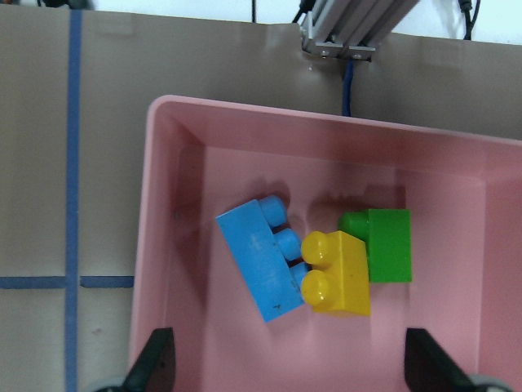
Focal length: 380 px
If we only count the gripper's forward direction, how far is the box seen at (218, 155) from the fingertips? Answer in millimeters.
About 192 millimeters.

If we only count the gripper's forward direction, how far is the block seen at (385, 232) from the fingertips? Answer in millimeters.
About 170 millimeters.

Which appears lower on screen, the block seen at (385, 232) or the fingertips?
The fingertips are lower in the shot.

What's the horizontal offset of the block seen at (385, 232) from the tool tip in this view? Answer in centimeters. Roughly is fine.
It comes to 9 centimeters to the right.

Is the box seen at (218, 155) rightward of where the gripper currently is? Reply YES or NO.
NO

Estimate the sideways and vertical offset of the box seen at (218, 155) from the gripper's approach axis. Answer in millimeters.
It's 55 millimeters to the left and 74 millimeters up in the gripper's frame.

